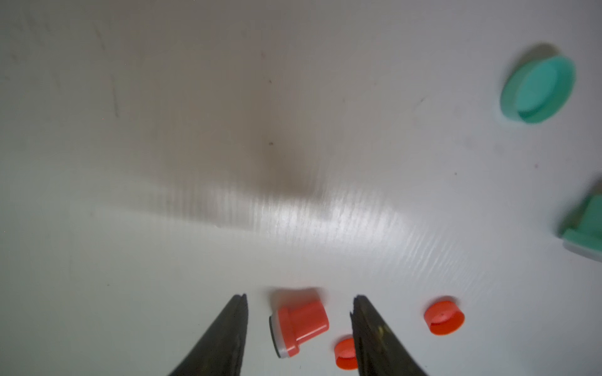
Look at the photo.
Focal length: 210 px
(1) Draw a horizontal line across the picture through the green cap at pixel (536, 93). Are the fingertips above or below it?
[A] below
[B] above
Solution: A
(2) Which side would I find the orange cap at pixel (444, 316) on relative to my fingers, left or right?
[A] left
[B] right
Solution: B
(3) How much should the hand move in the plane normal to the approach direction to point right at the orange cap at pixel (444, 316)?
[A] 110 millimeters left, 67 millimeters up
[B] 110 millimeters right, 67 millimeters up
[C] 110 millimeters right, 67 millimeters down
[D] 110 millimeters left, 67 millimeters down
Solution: C
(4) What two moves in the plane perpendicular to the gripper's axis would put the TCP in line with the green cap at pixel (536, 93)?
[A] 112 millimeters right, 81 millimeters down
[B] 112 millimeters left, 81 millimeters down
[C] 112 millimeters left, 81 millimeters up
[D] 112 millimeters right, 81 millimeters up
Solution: D
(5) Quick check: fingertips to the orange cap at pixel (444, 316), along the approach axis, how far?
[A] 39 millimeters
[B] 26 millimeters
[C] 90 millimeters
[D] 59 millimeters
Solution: A
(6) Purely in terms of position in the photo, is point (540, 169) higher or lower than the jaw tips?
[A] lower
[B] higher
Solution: B
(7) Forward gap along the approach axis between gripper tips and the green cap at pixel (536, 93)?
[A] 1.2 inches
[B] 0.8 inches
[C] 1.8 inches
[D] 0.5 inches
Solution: C
